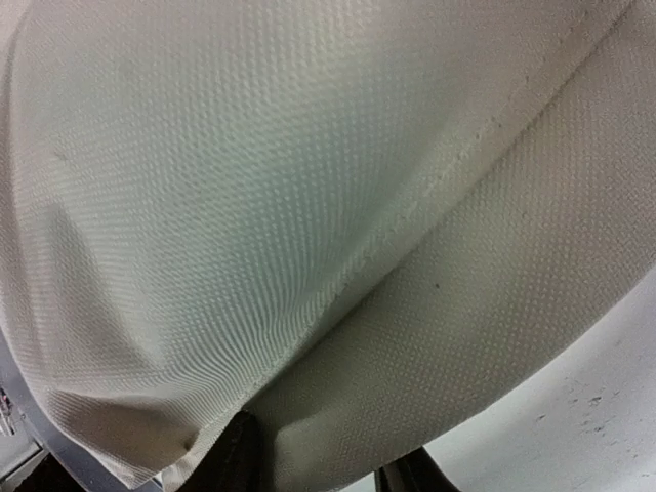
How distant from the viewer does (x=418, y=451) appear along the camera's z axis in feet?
0.24

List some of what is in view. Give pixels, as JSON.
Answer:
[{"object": "bag", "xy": [257, 205]}]

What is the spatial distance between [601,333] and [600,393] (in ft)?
0.13

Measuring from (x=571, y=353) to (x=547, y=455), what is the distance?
7.9 centimetres

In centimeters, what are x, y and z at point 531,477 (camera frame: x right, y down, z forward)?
(13.8, 15.1, 16.9)

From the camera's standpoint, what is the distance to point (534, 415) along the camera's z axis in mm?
158

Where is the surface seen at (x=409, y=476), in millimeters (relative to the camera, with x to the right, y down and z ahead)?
(20, 52, 67)

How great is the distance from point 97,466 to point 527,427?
58.7 centimetres

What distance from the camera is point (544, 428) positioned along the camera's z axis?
157 millimetres

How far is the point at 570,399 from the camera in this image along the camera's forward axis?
14.7 centimetres

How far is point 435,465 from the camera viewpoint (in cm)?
6.4

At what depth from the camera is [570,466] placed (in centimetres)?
15.7

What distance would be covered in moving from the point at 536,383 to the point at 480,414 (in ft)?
0.12

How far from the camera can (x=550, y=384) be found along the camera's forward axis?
5.90 inches

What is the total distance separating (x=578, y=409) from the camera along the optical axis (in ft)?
0.48
